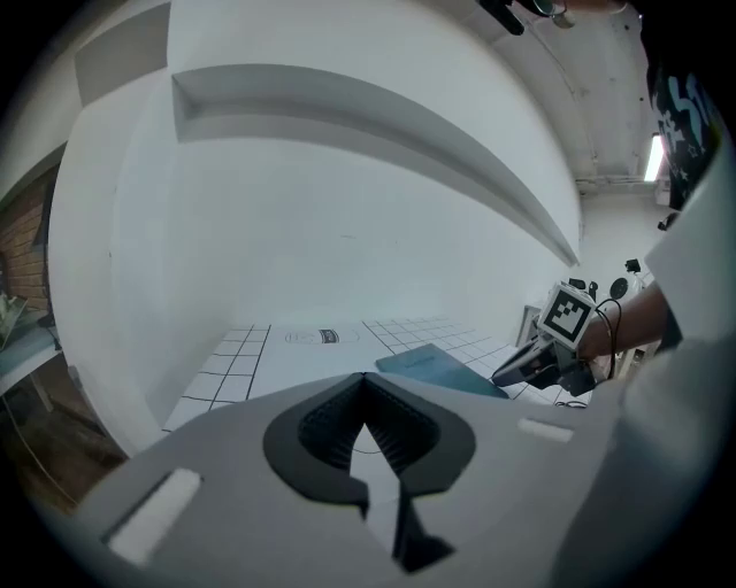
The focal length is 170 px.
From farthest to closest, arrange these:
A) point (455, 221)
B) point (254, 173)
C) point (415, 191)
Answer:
point (455, 221)
point (415, 191)
point (254, 173)

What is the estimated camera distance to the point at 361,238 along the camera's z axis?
0.548 m

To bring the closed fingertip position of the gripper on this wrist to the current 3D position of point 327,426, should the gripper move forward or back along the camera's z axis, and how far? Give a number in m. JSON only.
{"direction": "back", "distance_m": 0.046}

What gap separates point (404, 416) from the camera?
6.6cm

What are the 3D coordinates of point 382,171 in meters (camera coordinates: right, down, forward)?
(0.058, -0.414, 0.528)

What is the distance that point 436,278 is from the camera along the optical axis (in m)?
0.701

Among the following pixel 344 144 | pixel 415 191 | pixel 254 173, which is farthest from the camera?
pixel 415 191

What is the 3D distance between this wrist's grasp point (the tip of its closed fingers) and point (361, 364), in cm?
25.2

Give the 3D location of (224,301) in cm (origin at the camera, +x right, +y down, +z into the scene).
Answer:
(-40.9, 2.9, 42.5)

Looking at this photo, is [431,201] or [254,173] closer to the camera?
[254,173]

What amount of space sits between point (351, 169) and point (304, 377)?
58.8 cm

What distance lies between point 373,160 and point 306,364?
639 millimetres

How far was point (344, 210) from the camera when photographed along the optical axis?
510 mm

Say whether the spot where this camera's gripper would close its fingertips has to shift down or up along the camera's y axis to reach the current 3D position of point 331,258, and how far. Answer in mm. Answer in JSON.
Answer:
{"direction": "up", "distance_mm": 154}

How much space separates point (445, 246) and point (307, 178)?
58.6 centimetres

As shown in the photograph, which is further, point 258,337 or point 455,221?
point 455,221

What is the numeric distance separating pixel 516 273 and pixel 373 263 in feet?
3.775

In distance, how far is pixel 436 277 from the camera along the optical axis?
2.296 ft

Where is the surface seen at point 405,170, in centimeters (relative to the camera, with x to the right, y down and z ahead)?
(14.8, -44.9, 55.8)

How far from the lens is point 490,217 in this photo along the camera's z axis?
78.9cm

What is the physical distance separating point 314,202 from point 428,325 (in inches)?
21.98

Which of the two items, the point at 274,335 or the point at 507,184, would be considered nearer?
the point at 274,335

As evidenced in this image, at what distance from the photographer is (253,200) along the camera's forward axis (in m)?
0.406

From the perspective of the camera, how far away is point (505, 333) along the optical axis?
43.35 inches

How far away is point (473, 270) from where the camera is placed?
79.3 centimetres

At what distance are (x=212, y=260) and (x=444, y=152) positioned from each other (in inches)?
37.43

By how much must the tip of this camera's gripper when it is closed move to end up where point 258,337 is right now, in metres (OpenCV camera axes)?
(-0.286, 0.066, 0.292)
